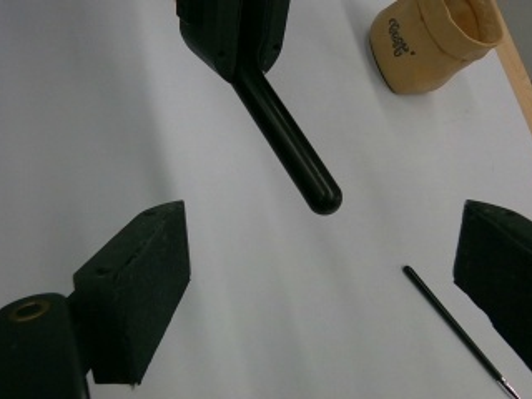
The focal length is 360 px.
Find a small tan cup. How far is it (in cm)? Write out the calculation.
Position in the image: (429, 45)
Endpoints: (371, 47), (494, 47)
Apparent size = 494 - 371 = 123 px
Actual size ~ 9.6 cm
Depth = focal length * actual size / apparent size = 360 * 9.6 / 123 = 28.1 cm
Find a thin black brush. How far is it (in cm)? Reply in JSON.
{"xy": [454, 328], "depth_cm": 27.2}
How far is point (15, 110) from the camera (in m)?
0.19
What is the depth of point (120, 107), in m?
0.21
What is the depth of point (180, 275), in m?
0.09
